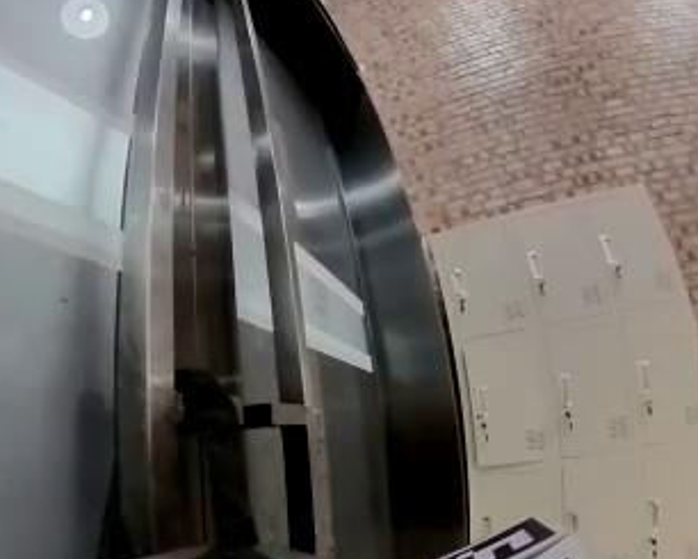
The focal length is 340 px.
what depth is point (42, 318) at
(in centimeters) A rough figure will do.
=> 20
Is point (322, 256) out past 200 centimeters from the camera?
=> nope
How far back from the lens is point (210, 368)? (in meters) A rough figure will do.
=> 0.37
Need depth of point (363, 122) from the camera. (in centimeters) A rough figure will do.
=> 154
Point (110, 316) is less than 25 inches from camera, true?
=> yep
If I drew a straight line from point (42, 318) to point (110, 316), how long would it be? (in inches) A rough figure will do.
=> 3
